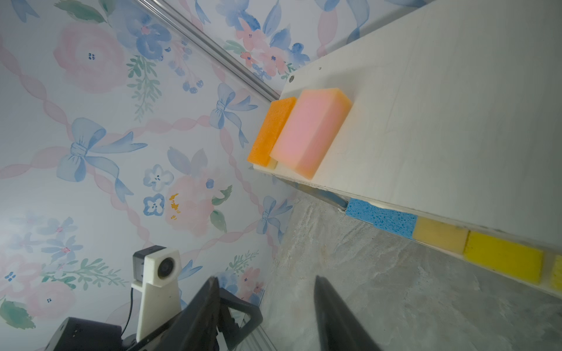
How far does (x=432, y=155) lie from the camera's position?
0.149 metres

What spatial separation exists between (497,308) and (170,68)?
2.785 ft

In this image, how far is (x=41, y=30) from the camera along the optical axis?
43.1cm

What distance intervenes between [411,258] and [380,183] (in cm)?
36.2

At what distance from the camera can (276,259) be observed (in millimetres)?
741

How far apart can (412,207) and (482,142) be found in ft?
0.187

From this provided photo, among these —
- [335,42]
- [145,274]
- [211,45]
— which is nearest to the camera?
[145,274]

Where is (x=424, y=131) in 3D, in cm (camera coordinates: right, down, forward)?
(12.8, -3.3, 15.9)

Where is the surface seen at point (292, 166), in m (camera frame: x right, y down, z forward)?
(0.032, -0.010, 0.239)

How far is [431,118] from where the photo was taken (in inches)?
6.26

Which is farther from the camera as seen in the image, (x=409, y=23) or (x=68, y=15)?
(x=68, y=15)

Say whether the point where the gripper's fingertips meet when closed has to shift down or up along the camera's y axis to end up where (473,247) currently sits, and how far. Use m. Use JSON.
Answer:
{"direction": "down", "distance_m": 0.051}

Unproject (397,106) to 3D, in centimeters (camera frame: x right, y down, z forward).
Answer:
(12.4, -6.2, 18.6)

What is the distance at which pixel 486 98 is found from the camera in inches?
5.33

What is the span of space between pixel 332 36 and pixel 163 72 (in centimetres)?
45.8

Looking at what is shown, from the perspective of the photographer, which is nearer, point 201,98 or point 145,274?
point 145,274

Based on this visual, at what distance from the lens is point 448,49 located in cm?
16.7

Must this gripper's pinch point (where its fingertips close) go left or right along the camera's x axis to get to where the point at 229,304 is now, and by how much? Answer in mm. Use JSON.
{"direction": "left", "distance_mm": 42}

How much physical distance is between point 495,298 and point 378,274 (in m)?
0.180

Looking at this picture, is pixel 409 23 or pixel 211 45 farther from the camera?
pixel 211 45

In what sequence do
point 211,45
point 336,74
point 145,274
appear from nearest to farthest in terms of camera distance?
point 145,274 < point 336,74 < point 211,45

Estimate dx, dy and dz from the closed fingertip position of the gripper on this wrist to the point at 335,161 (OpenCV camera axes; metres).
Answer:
(0.079, -0.065, 0.130)

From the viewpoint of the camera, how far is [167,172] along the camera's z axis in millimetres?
576

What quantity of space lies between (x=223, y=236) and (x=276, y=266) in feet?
0.733

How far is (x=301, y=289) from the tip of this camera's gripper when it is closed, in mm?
593

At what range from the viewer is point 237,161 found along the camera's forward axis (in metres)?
0.698

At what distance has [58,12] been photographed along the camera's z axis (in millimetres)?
446
